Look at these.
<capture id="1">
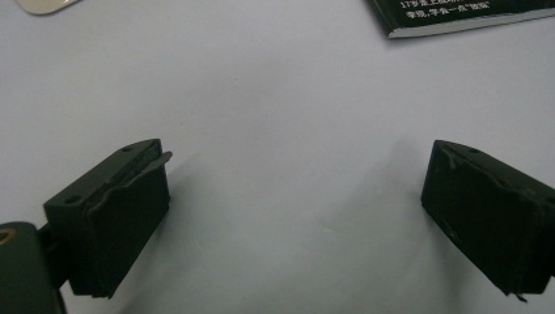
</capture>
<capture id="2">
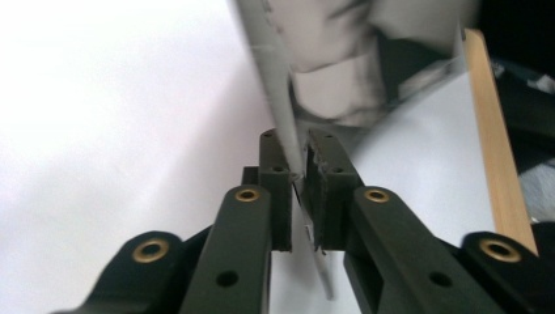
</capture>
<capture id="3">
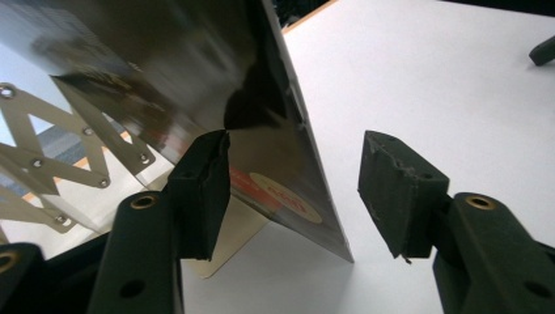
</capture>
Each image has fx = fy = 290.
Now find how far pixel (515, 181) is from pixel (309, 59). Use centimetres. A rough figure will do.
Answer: I'd say 29 centimetres.
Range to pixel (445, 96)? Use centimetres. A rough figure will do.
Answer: Its depth is about 33 centimetres.
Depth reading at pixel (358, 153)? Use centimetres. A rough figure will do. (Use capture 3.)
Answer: Its depth is about 30 centimetres.
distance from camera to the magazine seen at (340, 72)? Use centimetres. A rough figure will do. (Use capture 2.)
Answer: Approximately 15 centimetres.
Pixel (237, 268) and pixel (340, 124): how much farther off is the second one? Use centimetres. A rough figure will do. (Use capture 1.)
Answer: That's about 2 centimetres.
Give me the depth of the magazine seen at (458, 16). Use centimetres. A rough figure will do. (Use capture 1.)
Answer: 13 centimetres from the camera.
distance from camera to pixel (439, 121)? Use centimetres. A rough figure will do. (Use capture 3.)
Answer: It's about 31 centimetres away.
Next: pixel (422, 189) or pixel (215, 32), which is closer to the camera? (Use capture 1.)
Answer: Pixel (422, 189), by the look of it.
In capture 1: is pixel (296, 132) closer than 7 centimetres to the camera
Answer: No.
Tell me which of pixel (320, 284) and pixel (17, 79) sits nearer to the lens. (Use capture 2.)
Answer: Pixel (320, 284).
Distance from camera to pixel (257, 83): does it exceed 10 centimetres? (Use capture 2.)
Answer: Yes.
